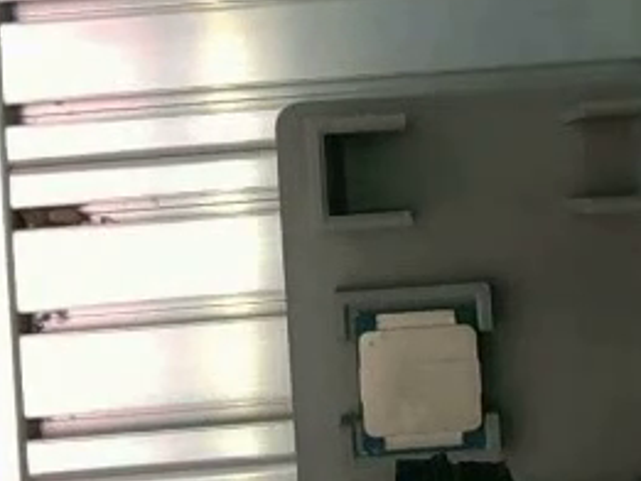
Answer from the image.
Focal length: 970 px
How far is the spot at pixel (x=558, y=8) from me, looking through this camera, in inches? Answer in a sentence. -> Along the camera's viewing axis, the spot at pixel (x=558, y=8) is 14.3 inches out.
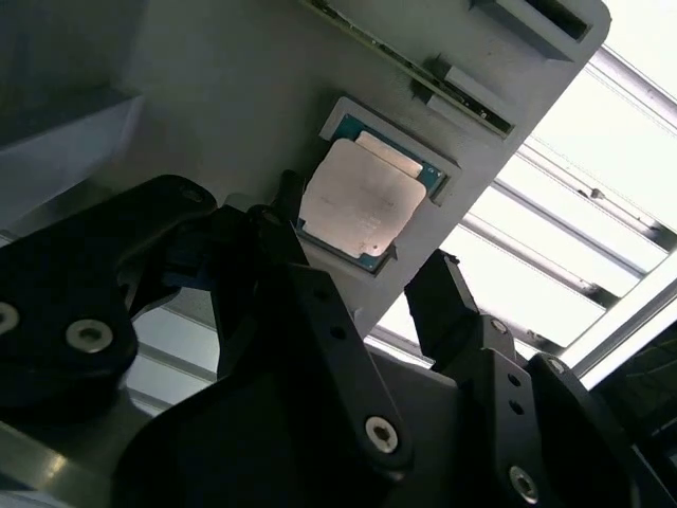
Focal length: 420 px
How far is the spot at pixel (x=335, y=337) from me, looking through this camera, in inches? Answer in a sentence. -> Along the camera's viewing axis, the spot at pixel (x=335, y=337) is 3.1 inches out.
